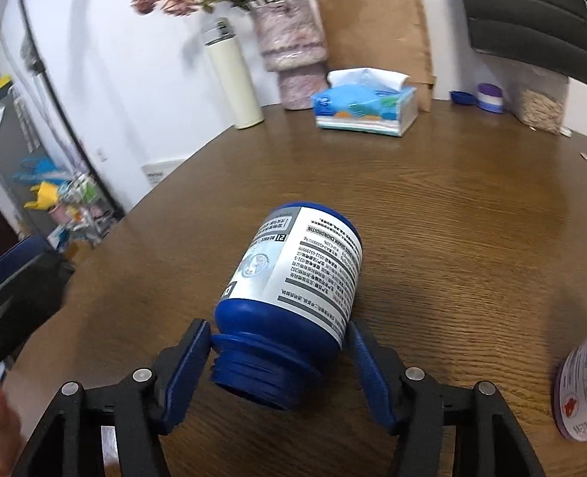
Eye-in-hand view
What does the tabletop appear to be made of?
Wood or wood-look laminate
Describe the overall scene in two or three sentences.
A blue container with a white printed label is tilted just beyond the two dark gripper fingers, above or on a brown tabletop. Toward the back are a tissue box, a pale cylindrical container, a vase with flowers and a clear container of small tan pieces. A white wall is behind the table, with some colorful clutter off to the left.
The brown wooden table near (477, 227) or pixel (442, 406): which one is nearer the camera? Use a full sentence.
Looking at the brown wooden table near (477, 227) and pixel (442, 406), the camera sits closer to pixel (442, 406).
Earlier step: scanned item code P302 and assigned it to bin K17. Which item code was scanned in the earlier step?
P302
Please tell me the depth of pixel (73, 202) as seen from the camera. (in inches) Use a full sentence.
In this image, the depth of pixel (73, 202) is roughly 47.6 in.
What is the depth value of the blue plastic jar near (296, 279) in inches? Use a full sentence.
The blue plastic jar near (296, 279) has a depth from the camera of 4.3 in.
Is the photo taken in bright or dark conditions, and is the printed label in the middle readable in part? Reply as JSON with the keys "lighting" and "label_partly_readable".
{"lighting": "bright", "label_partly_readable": true}
